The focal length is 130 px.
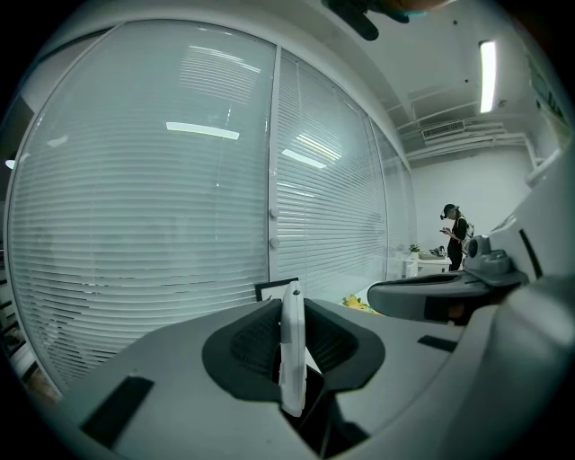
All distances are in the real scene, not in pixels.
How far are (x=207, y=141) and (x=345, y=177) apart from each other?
0.683 meters

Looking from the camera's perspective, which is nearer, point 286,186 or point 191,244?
point 191,244

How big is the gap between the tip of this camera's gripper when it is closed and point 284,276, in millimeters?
374

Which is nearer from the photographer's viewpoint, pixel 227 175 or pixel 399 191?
pixel 227 175

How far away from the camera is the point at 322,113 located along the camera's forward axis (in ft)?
2.112

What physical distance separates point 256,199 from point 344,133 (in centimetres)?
79.7

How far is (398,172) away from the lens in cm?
149.4

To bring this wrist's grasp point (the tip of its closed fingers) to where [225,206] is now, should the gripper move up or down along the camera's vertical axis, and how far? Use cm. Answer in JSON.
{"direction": "up", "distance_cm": 12.7}

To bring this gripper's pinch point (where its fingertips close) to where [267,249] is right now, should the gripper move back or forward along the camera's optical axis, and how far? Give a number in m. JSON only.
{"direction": "forward", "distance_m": 0.333}

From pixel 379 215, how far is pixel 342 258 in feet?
1.915

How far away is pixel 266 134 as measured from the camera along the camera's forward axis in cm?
44.9

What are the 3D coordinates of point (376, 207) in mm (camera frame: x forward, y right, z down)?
(918, 671, -175)

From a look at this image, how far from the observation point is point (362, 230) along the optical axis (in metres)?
0.779

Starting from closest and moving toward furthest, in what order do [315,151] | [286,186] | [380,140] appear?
[286,186], [315,151], [380,140]

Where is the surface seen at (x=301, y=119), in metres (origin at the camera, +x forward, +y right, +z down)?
(0.549, 0.063, -0.545)

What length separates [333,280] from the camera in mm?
612

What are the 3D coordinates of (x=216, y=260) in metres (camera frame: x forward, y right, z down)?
(0.357, -0.204, 0.083)

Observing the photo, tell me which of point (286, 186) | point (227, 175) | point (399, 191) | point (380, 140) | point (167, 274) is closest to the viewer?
point (167, 274)

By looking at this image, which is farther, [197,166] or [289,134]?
[289,134]

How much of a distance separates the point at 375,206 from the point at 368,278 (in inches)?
20.75

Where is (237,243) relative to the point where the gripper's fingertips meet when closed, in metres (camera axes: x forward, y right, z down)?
(0.282, -0.160, -0.015)

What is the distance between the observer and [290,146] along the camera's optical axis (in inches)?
19.93

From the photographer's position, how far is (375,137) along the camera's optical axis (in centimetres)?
106.7

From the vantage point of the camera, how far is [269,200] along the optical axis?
42.9 centimetres

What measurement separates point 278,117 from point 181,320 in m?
0.808

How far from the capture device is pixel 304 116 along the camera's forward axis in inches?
22.05

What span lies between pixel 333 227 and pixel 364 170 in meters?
0.577
